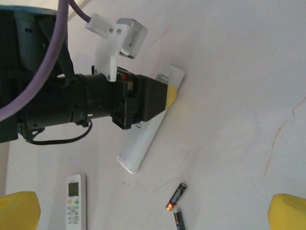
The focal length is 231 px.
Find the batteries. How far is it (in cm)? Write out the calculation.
Position in the image: (176, 197)
Edge pixels: (168, 209), (184, 183)
Size in pixels = √((184 - 168)² + (209 - 183)²) = 31 px
Physical size ≈ 4.4 cm
Distance = focal length · physical size / size in pixels = 231 · 4.4 / 31 = 32.8 cm
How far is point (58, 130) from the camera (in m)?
0.582
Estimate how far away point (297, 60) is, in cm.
25.5
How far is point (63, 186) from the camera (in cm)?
52.3
